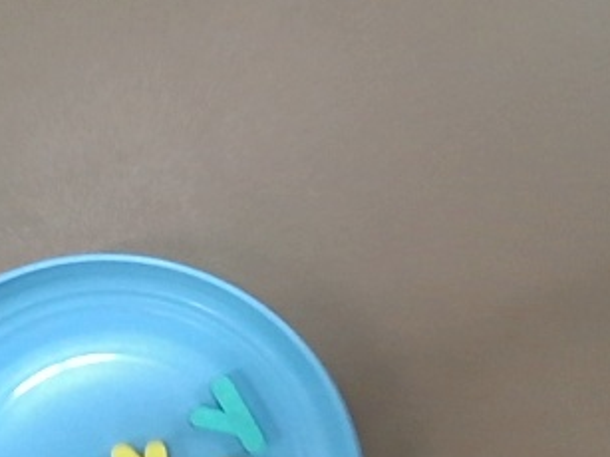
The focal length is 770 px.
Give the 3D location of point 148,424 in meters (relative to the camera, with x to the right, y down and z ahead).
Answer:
(-0.062, 0.077, 0.296)

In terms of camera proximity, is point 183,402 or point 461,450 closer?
point 183,402

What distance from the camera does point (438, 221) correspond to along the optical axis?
33.7cm

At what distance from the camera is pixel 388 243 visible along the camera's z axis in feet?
1.088

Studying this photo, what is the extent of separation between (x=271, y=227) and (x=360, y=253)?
3.9 cm

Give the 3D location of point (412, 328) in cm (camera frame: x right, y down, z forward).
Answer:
(4.5, 4.3, 33.0)

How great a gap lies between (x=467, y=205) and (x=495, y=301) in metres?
0.043

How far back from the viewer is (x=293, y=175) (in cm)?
32.7

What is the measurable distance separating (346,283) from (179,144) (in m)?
0.090

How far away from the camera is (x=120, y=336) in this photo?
0.297 meters

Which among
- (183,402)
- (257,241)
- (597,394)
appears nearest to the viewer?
(183,402)

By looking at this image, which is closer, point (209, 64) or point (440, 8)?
point (209, 64)

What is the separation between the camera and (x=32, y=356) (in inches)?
11.46

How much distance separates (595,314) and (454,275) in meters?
0.067

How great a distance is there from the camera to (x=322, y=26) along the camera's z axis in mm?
336

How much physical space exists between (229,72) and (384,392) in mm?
149

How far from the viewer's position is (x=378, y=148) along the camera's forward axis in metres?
0.335

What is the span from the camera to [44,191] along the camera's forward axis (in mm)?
306

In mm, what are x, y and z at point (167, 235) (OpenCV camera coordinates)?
(-56, 3, 314)

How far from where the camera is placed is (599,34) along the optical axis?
14.16 inches

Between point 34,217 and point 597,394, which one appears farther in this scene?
point 597,394

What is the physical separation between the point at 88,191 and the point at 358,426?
0.486 feet

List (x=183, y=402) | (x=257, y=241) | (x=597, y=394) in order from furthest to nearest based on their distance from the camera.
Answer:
1. (x=597, y=394)
2. (x=257, y=241)
3. (x=183, y=402)
